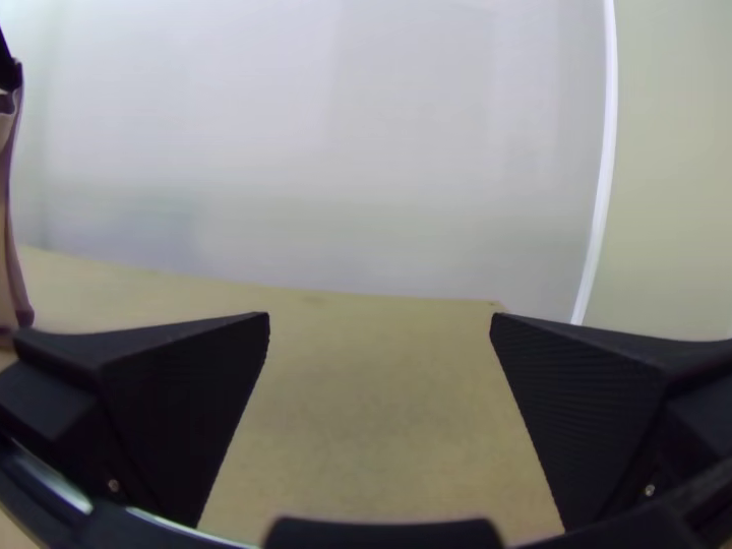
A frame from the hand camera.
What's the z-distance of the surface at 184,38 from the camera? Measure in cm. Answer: 49.5
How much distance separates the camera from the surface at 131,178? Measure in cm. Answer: 58.1
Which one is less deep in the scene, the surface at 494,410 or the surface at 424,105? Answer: surface at 494,410
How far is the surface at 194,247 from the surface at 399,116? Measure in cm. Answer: 45.9
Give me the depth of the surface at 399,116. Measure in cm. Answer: 56.2
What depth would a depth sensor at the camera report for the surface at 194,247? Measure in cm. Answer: 62.7
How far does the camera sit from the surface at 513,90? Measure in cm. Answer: 54.7
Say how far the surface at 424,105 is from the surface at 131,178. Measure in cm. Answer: 59.9
